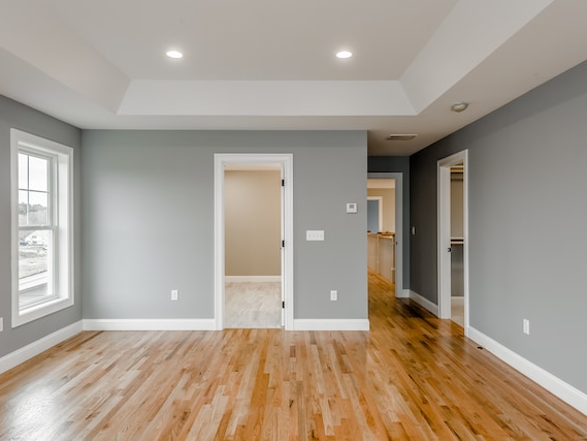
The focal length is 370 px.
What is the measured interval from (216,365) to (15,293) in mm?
1951

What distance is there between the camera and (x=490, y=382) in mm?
3078

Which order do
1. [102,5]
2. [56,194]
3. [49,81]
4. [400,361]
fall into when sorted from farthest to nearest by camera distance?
[56,194]
[400,361]
[49,81]
[102,5]

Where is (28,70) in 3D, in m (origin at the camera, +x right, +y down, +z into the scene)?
(-1.92, -1.08, 2.68)

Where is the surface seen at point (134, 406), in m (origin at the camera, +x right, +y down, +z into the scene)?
(-1.15, 1.34, 2.68)

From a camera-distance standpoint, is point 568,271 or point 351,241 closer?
point 568,271

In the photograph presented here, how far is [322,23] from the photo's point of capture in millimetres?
2666

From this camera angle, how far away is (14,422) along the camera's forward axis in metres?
2.45

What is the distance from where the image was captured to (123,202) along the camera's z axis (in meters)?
4.53

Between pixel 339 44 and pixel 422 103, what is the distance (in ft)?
3.63

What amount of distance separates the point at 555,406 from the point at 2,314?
452cm

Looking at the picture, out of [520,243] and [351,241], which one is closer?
[520,243]

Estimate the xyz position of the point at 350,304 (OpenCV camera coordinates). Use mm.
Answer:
(691, 1019, 4528)

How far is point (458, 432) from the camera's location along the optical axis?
235 cm

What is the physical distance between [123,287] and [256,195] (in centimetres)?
401

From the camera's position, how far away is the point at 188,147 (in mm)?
4522

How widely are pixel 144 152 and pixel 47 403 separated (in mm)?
2825

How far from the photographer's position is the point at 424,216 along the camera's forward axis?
18.9ft

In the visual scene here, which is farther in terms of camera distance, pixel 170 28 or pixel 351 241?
pixel 351 241

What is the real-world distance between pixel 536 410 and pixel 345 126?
10.4ft

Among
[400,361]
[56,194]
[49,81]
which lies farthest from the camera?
[56,194]

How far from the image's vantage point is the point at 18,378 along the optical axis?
3.14m

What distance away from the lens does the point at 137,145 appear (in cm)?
452
